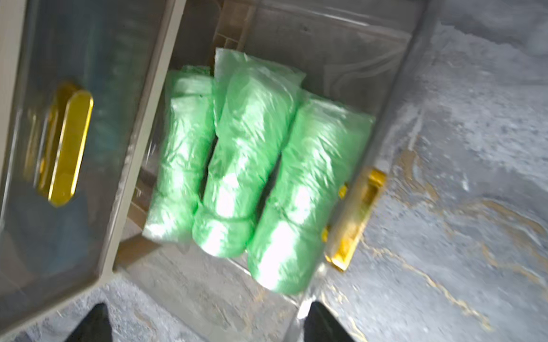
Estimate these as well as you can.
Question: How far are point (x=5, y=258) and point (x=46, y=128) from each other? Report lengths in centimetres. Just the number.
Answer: 5.6

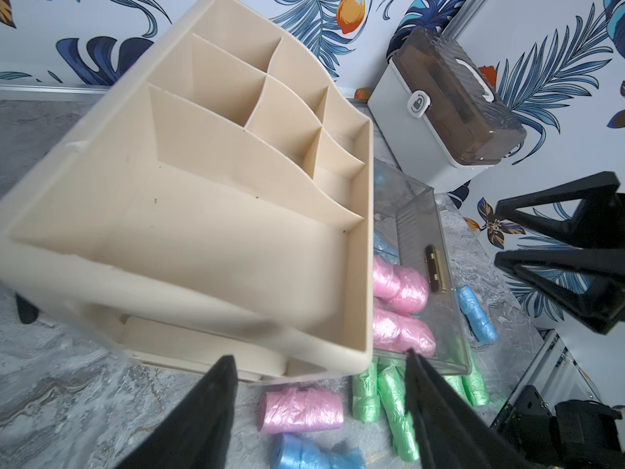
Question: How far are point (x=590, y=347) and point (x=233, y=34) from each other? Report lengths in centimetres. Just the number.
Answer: 90.6

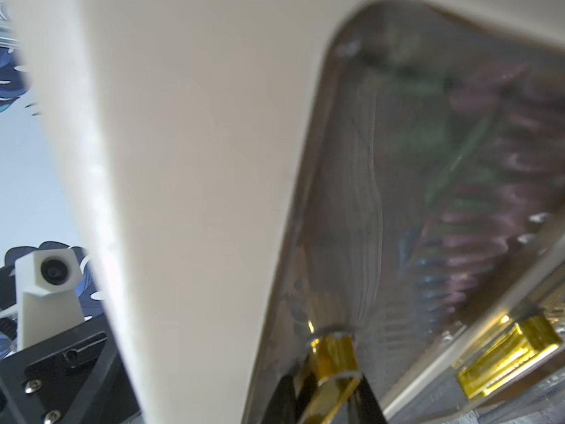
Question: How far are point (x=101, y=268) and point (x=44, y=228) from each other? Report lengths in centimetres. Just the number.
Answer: 70.7

